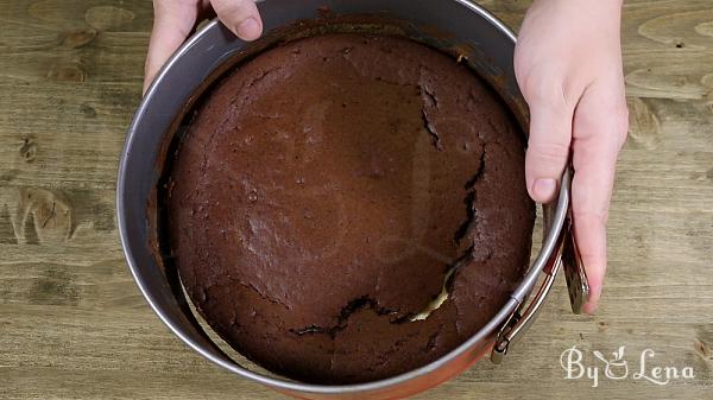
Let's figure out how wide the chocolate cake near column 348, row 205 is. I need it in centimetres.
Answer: 22.0 cm.
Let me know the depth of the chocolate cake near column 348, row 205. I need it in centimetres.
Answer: 68.6 cm.
